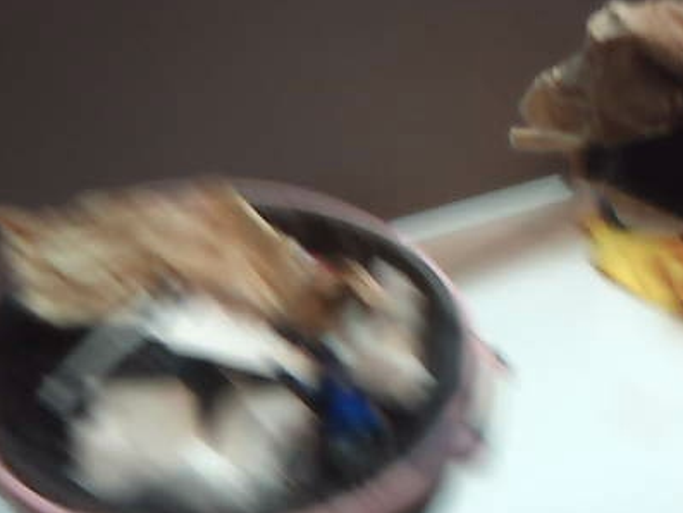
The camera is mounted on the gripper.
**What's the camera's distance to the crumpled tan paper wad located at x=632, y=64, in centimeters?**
20.8 centimeters

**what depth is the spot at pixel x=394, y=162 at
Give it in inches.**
33.0 inches

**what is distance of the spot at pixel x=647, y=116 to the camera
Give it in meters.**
0.215 meters

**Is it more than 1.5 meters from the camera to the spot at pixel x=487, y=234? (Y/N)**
N

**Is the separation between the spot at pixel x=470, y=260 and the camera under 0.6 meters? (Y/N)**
N

